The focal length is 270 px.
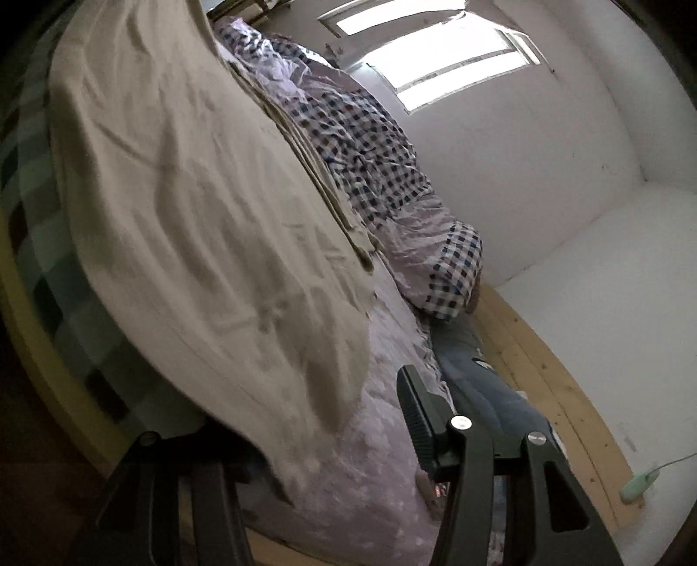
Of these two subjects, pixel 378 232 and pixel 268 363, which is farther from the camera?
pixel 378 232

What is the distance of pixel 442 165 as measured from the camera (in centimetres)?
127.6

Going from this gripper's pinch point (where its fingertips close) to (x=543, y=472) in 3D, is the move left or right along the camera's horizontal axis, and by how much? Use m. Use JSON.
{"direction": "right", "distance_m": 0.057}

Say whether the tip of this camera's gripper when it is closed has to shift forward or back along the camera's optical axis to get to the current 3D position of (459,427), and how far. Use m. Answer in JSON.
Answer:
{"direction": "back", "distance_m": 0.056}

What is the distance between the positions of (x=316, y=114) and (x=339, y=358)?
33.48 inches

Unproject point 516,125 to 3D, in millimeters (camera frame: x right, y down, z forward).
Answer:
(1038, -1065, 1092)

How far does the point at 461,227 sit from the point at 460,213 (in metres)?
0.547

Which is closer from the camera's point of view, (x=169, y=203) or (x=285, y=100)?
(x=169, y=203)

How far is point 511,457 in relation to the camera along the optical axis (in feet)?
0.204

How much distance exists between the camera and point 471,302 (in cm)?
110.8

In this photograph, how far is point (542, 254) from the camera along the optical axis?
137.2 cm

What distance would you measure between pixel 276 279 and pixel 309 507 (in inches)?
4.86

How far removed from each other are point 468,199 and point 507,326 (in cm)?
74.6

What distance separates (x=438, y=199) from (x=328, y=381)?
3.813 feet

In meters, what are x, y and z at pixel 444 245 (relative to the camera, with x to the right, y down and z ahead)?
(0.338, -0.192, 0.846)

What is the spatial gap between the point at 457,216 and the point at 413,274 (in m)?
0.825

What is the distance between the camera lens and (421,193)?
3.378 ft

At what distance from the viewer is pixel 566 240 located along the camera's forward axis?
130.3cm

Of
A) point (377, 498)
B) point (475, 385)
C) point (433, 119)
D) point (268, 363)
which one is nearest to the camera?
point (268, 363)

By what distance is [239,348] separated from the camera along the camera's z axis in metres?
0.102

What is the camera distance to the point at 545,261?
1325 mm

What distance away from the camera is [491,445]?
0.064 m

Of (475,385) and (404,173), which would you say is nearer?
(475,385)

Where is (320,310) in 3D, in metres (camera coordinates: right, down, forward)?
(-0.014, 0.005, 0.159)

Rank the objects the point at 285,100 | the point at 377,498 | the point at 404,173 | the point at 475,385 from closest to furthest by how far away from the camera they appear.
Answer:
the point at 377,498 < the point at 475,385 < the point at 285,100 < the point at 404,173

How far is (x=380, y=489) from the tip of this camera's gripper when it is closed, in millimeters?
90

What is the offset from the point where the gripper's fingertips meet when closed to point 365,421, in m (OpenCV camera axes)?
(0.013, 0.041, 0.034)
